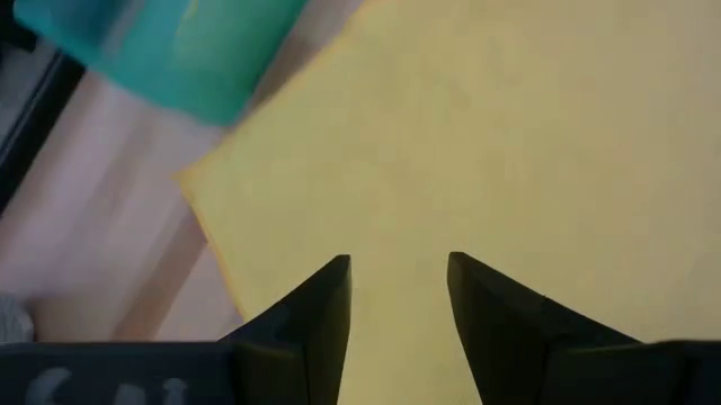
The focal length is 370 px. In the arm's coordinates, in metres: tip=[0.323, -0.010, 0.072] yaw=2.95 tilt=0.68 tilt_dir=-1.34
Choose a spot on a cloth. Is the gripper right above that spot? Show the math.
Cloth: at (518, 134)
Spot straight below the gripper: (438, 284)
Offset right in the image ≈ 0.048 m
Offset up in the image ≈ 0.078 m
Image right, in the arm's axes = (cos(yaw), sin(yaw)) = (cos(2.95), sin(2.95)) = (-0.982, 0.190)
Image up, in the arm's axes = (-sin(yaw), cos(yaw)) = (-0.190, -0.982)
Move = offset right × image right + offset up × image up = 0.048 × (-0.982, 0.190) + 0.078 × (-0.190, -0.982) = (-0.062, -0.067) m
Goal = tip + move = (0.323, -0.010) + (-0.062, -0.067) = (0.261, -0.077) m
Length of the move = √((-0.062)² + (-0.067)²) = 0.091 m
Lined up (within 0.02 m)? 0.091 ≥ 0.02, so no
